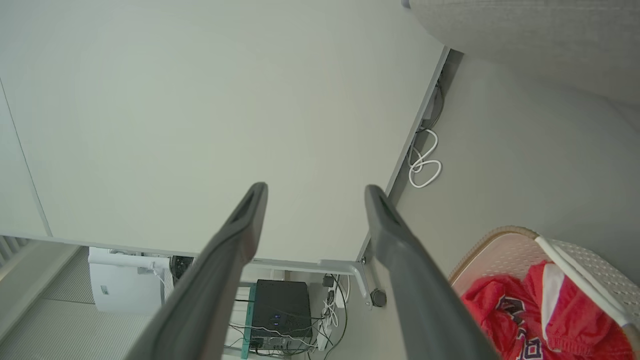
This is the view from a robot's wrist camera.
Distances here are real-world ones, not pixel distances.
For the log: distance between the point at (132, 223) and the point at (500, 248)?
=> About 104.9 centimetres, straight-line.
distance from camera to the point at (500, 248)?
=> Depth: 37.8 centimetres.
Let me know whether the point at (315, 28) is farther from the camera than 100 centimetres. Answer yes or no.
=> no
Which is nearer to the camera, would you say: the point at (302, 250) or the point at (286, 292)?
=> Should be the point at (302, 250).
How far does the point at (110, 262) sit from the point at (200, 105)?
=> They're about 153.8 centimetres apart.
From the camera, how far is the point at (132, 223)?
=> It's about 83.8 centimetres away.
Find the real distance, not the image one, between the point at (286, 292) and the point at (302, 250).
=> Just about 142.5 centimetres.
